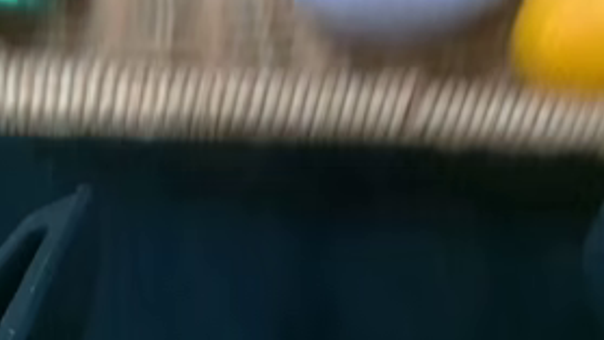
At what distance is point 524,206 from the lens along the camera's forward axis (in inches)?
8.75

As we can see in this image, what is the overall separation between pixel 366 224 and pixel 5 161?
112mm

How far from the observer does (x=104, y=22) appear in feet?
0.700

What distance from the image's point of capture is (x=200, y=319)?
0.216m

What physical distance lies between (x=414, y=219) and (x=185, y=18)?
9.3 cm

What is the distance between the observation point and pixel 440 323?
0.220 metres

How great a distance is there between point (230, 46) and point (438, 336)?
0.362 feet

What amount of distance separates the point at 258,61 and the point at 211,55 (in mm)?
14

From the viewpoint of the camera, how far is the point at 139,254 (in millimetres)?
215

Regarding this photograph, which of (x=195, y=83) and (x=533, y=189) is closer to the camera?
(x=195, y=83)

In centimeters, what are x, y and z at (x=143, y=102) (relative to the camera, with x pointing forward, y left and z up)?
(15.0, 3.3, 1.4)

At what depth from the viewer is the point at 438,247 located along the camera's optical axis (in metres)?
0.221

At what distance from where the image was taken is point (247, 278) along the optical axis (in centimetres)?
21.7

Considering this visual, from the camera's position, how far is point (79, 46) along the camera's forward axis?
21.3 cm

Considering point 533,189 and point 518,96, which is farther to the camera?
point 533,189

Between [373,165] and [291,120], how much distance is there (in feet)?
0.241

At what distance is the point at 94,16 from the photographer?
213 millimetres

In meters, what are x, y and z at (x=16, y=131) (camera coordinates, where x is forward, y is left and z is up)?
(0.215, 0.087, 0.012)

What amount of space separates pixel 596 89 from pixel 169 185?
122mm

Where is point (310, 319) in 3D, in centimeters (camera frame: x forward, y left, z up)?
(21.8, -0.3, -4.7)
